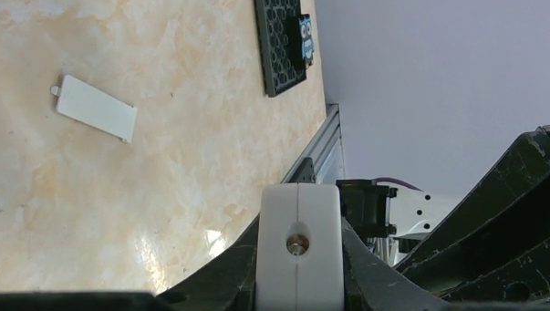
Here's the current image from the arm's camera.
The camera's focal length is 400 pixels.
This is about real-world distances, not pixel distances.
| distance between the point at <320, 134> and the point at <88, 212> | 50.4 cm |
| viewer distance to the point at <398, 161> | 81.7 cm |
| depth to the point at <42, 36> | 23.2 cm |
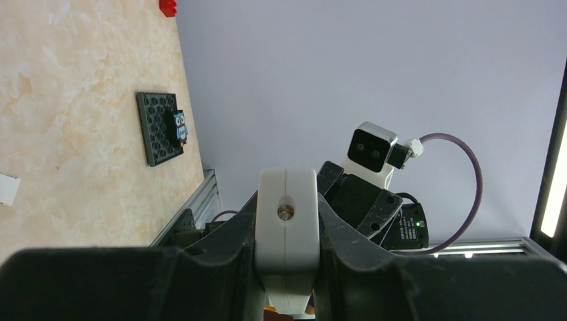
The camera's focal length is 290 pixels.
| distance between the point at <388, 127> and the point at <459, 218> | 36.8 cm |
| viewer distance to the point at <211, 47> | 72.9 cm |
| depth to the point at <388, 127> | 78.0 cm |
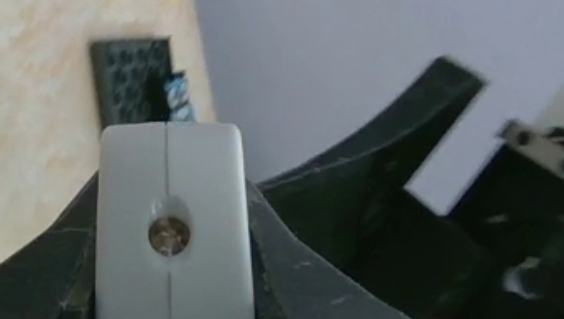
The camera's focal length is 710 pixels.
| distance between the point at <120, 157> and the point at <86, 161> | 46.6 cm |
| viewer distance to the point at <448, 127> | 27.5 cm |
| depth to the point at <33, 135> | 48.0 cm |
